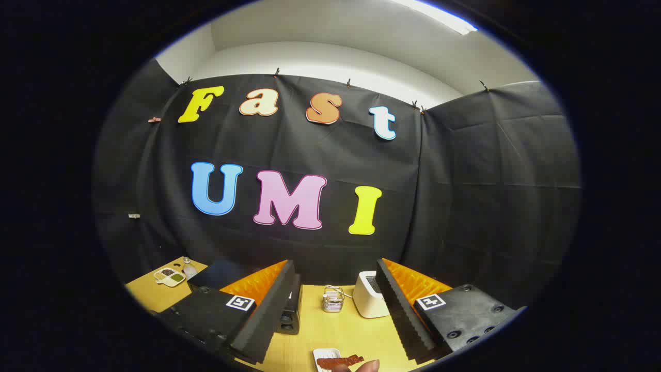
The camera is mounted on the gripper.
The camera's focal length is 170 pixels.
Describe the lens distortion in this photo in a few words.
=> Strong fisheye, with dark corners
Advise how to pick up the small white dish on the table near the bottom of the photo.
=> Keep it level, gripping the rim gently
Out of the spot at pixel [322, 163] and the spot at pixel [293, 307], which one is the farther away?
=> spot at pixel [322, 163]
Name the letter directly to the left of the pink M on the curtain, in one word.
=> U
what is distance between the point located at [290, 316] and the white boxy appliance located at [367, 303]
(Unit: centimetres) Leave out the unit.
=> 27.8
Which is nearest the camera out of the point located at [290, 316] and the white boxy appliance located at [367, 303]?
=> point located at [290, 316]
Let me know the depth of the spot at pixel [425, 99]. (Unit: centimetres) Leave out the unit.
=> 105.4
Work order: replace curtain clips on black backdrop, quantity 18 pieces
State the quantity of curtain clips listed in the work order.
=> 18 pieces
